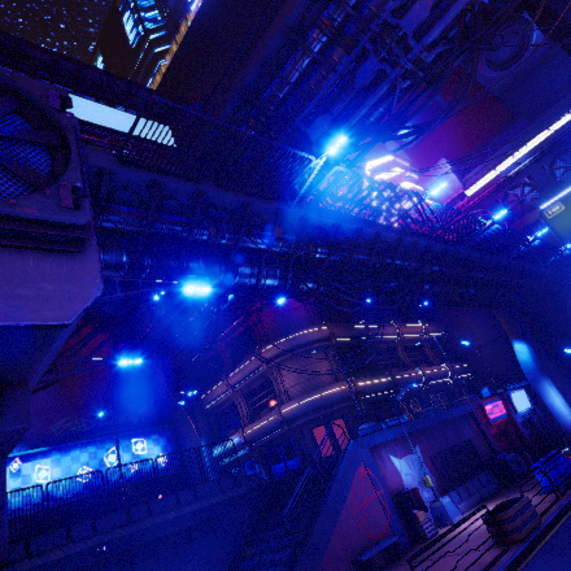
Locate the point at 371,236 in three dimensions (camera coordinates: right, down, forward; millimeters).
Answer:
(4050, -2409, 20139)

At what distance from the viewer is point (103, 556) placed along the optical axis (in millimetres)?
17281

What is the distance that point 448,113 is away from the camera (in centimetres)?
1376

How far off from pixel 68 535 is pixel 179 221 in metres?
13.9

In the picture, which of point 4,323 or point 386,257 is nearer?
point 4,323

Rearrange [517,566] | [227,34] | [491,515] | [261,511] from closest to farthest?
[517,566]
[491,515]
[261,511]
[227,34]

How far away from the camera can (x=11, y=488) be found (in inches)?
847

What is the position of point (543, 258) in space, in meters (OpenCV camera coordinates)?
(20.75, -2.36, 35.55)

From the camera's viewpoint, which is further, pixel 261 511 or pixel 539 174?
pixel 539 174

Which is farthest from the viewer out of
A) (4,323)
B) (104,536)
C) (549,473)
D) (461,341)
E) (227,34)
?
(227,34)

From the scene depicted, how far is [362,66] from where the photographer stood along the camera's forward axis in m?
15.1

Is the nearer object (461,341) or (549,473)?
(549,473)

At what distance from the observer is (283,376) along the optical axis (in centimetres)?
3271

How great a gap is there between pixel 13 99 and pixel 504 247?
29.7 m

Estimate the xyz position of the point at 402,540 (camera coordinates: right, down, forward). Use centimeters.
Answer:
(495, 1089, 1945)

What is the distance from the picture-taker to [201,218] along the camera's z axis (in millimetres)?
12883

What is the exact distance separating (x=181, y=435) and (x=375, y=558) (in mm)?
15226

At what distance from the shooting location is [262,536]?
2076 cm

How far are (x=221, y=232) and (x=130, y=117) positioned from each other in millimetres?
37285

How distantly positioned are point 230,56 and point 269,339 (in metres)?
56.5

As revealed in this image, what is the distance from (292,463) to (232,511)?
10.7 m

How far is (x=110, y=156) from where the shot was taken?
10.9 metres

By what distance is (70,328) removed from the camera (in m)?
8.39
